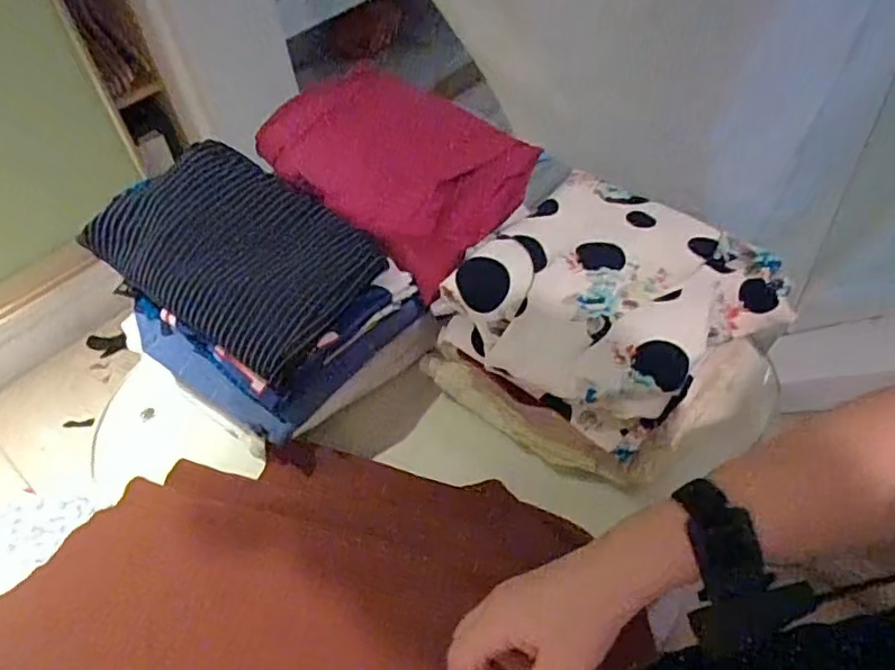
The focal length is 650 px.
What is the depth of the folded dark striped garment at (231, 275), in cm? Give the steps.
Edge pixels: (127, 189), (325, 333)
Real size ≈ 21.5 cm
Apparent size = √((325 - 127)² + (333 - 189)²) = 245 px
Depth = focal length × real size / apparent size = 650 × 21.5 / 245 = 57.0 cm
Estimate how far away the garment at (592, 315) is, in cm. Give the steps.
Edge pixels: (433, 306), (793, 320)
Real size ≈ 31.2 cm
Apparent size = √((793 - 433)² + (320 - 306)²) = 360 px
Depth = focal length × real size / apparent size = 650 × 31.2 / 360 = 56.3 cm
